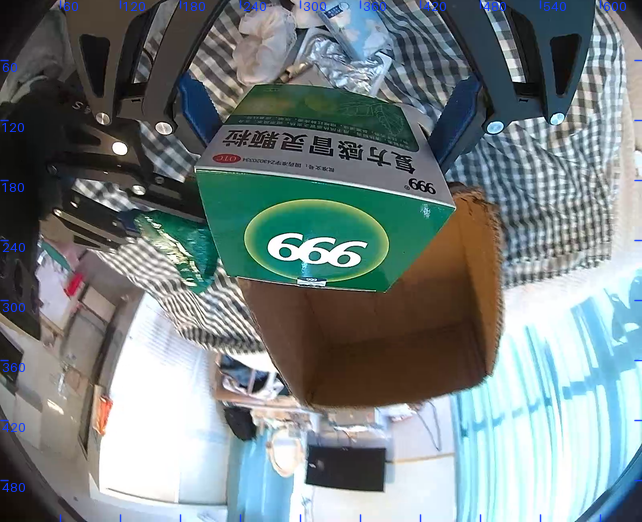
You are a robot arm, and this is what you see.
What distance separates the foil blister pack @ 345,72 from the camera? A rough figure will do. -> ~21 cm
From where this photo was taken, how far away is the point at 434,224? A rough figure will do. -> ~8 cm
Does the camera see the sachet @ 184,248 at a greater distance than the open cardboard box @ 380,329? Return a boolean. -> False
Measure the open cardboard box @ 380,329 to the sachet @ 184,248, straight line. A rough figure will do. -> ~34 cm
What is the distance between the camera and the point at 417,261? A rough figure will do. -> ~35 cm
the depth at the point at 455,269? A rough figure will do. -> ~34 cm
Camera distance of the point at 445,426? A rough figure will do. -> ~142 cm
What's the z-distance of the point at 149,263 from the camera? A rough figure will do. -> ~31 cm
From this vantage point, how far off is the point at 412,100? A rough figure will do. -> ~23 cm
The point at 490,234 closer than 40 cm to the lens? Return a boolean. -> True
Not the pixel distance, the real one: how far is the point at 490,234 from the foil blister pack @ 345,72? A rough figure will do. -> ~22 cm
